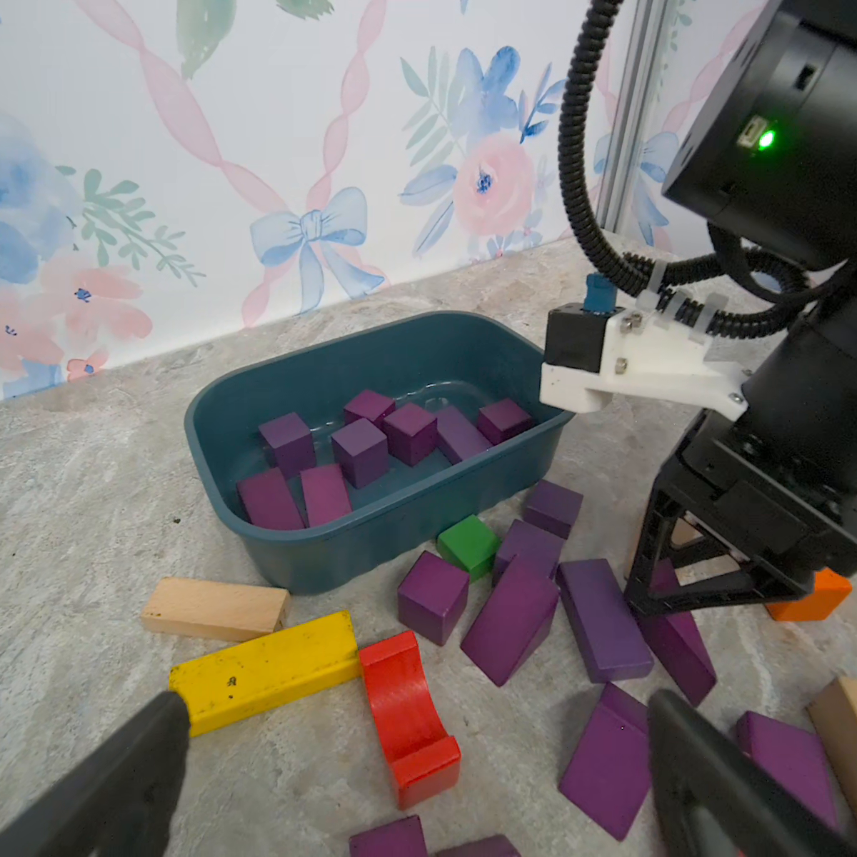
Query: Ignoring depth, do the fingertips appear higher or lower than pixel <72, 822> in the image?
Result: Higher.
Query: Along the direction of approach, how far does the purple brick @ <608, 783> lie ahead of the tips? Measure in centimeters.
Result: Roughly 5 centimeters.
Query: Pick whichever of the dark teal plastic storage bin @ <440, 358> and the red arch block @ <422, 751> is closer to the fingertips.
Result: The red arch block.
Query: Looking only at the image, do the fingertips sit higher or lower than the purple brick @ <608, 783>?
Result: Higher.
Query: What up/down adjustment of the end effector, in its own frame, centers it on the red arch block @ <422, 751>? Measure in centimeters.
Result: 11 centimeters down.
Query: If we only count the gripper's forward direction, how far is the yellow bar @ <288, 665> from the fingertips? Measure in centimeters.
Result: Roughly 10 centimeters.
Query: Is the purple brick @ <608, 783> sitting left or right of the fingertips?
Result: Right.
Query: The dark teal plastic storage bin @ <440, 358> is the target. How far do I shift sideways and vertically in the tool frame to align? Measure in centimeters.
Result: 2 centimeters right, 5 centimeters down.
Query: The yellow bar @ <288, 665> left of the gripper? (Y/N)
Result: Y.
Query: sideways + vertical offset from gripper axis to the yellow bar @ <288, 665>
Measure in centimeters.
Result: 6 centimeters left, 11 centimeters down.
